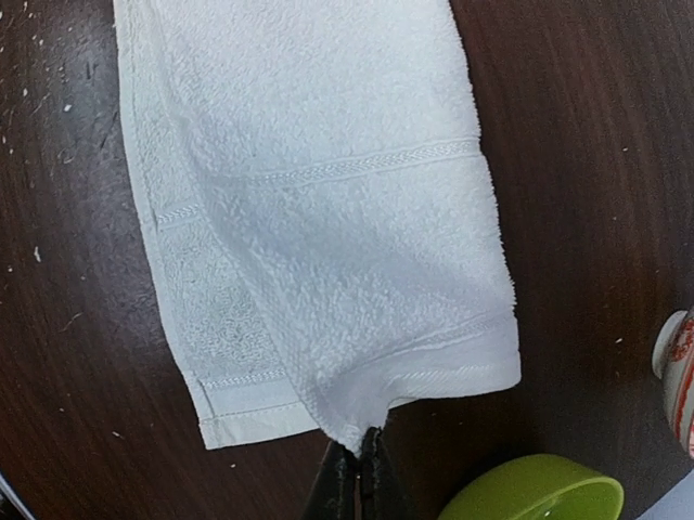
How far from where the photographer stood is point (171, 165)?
4.76 inches

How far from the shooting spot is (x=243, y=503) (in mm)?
150

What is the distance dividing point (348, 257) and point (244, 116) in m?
0.06

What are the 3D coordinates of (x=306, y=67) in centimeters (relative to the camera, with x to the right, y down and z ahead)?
(-1.7, -7.0, 12.2)

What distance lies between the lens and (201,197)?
0.12 metres

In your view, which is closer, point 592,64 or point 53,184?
point 53,184

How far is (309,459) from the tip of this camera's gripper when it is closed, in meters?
0.07

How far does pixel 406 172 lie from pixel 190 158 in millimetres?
79

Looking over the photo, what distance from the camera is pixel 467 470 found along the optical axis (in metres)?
0.17

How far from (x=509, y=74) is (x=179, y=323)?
0.564 ft

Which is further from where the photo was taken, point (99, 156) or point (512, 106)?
point (512, 106)

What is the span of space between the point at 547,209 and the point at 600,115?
6.2 cm

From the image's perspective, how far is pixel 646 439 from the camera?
0.20 meters

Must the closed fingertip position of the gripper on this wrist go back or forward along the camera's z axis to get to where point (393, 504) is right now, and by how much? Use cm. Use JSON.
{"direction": "back", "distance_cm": 3.1}

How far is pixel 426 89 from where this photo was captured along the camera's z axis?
0.423 ft

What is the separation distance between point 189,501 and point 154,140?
170 mm

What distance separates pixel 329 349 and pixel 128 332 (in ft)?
0.27

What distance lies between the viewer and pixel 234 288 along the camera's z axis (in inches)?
5.19

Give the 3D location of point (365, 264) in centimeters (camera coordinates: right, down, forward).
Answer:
(0.5, 0.3, 13.4)

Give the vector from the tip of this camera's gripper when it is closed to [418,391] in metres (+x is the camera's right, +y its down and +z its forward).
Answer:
(0.025, 0.000, 0.050)

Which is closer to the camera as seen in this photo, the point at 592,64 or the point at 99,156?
the point at 99,156

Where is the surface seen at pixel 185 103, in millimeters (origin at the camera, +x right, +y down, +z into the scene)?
(-61, -56, 117)

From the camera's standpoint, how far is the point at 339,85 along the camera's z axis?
12.5 centimetres

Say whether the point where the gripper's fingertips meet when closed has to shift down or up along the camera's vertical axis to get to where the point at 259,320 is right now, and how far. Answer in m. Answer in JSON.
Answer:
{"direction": "up", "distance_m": 0.031}

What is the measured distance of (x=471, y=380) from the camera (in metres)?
0.15
